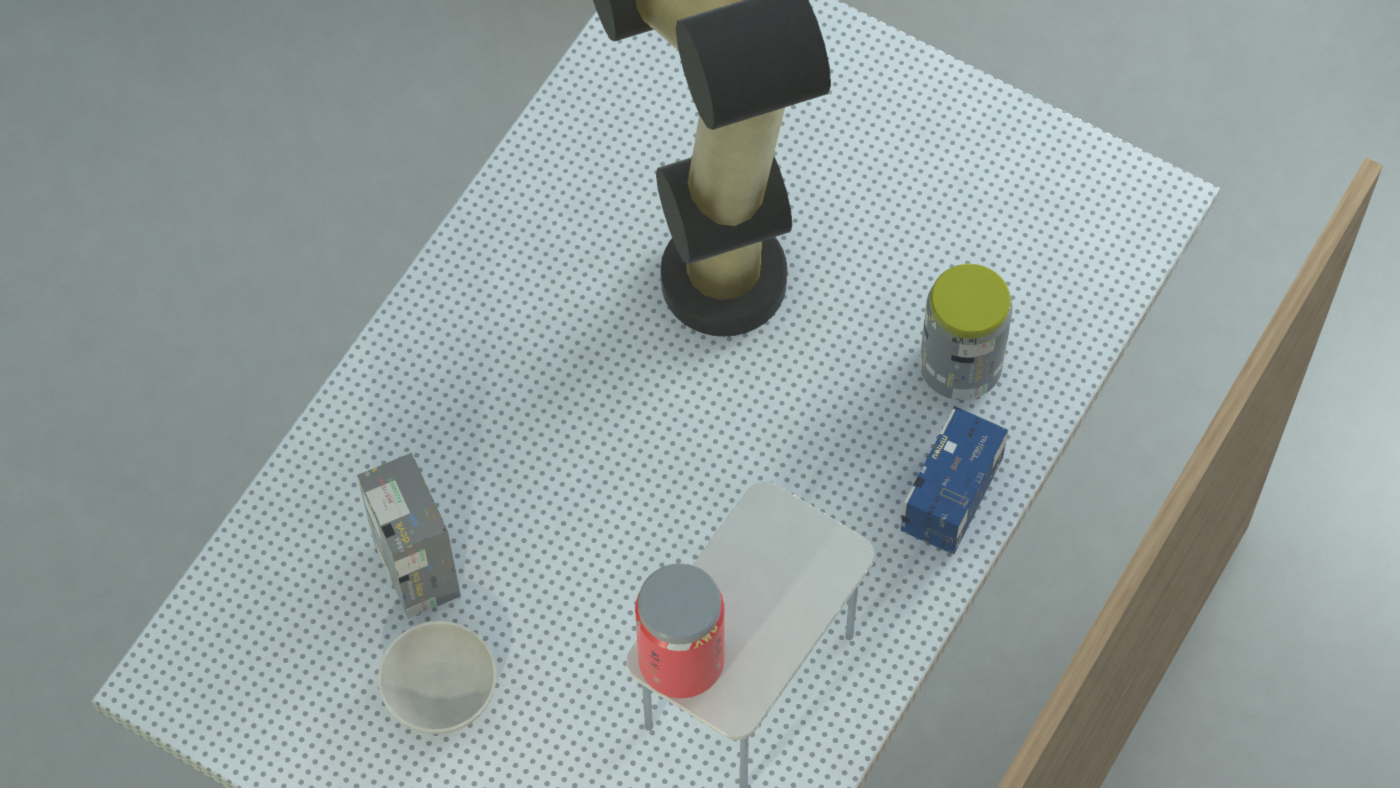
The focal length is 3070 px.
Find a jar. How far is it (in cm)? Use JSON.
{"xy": [680, 630], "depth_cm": 278.5}
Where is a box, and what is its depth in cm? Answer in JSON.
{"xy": [953, 480], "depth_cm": 315.1}
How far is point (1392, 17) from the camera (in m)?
4.39
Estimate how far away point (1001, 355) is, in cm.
321.6
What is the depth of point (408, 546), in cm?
301.8
